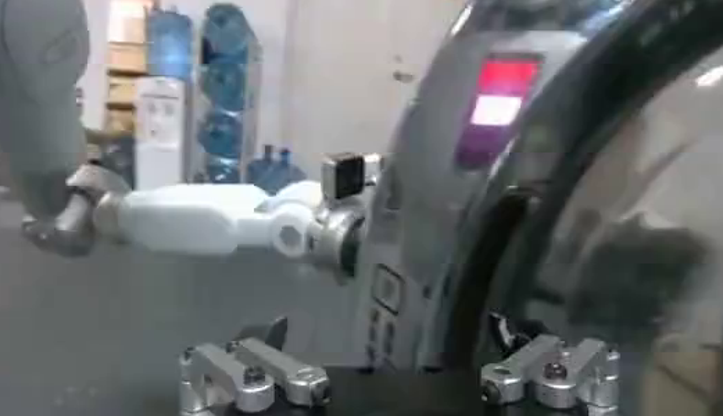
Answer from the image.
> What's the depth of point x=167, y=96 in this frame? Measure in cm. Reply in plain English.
From the lens, point x=167, y=96 is about 300.6 centimetres away.
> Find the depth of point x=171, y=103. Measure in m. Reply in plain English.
The distance between the lens and point x=171, y=103 is 3.013 metres.
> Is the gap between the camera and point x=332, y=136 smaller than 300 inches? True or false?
true
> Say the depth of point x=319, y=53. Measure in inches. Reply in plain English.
The camera sees point x=319, y=53 at a depth of 133.2 inches.
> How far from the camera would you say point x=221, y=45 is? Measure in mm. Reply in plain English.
Measured from the camera, point x=221, y=45 is 2986 millimetres away.
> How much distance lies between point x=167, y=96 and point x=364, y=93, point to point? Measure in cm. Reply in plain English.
The vector from point x=167, y=96 to point x=364, y=93 has a length of 135.7 centimetres.
